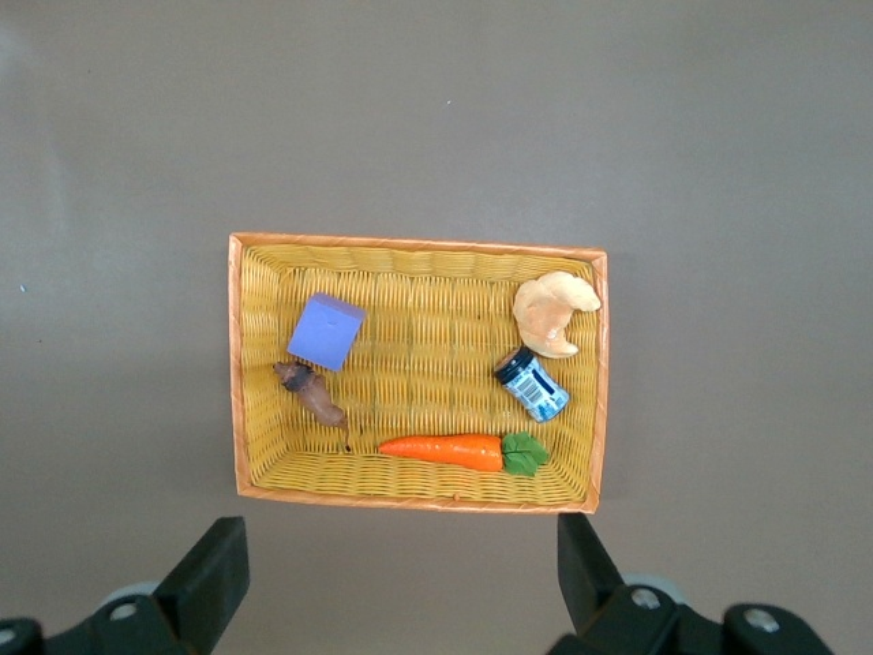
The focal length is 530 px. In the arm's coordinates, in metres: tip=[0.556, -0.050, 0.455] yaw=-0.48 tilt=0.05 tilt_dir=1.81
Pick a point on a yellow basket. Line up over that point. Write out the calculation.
Yellow basket: at (438, 328)
Where the gripper would land: (438, 350)
Offset right in the picture ~ 0.000 m
Offset up in the picture ~ 0.026 m
Picture right, in the arm's axes = (cos(yaw), sin(yaw)) = (cos(-0.48), sin(-0.48)) = (0.887, -0.462)
Picture up, in the arm's axes = (-sin(yaw), cos(yaw)) = (0.462, 0.887)
Move = offset right * picture right + offset up * picture up = 0.000 * (0.887, -0.462) + 0.026 * (0.462, 0.887) = (0.012, 0.023) m
Goal = tip + move = (0.556, -0.050) + (0.012, 0.023) = (0.568, -0.027) m
Length of the move = sqrt(0.012**2 + 0.023**2) = 0.026 m
Lined up before moving (within 0.02 m)? 0.026 >= 0.02, so no
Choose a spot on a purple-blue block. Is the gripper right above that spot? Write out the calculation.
Purple-blue block: at (329, 326)
Where the gripper would land: (438, 350)
Offset right in the picture ~ -0.110 m
Offset up in the picture ~ 0.033 m
Picture right, in the arm's axes = (cos(yaw), sin(yaw)) = (cos(-0.48), sin(-0.48)) = (0.887, -0.462)
Picture up, in the arm's axes = (-sin(yaw), cos(yaw)) = (0.462, 0.887)
Move = offset right * picture right + offset up * picture up = -0.110 * (0.887, -0.462) + 0.033 * (0.462, 0.887) = (-0.082, 0.080) m
Goal = tip + move = (0.556, -0.050) + (-0.082, 0.080) = (0.474, 0.030) m
Length of the move = sqrt((-0.082)**2 + 0.080**2) = 0.115 m
Lined up (within 0.02 m)? 0.115 >= 0.02, so no
